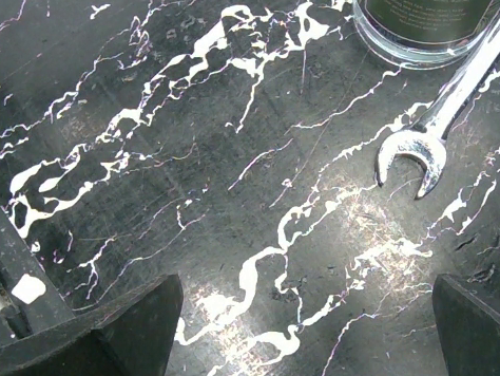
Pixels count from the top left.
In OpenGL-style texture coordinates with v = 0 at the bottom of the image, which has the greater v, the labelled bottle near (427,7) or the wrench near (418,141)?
the labelled bottle
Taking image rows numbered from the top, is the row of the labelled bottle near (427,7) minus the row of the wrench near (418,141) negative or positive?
negative
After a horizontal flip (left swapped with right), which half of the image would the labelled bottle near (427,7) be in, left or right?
left
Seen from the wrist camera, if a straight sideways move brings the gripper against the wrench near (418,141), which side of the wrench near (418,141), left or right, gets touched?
left
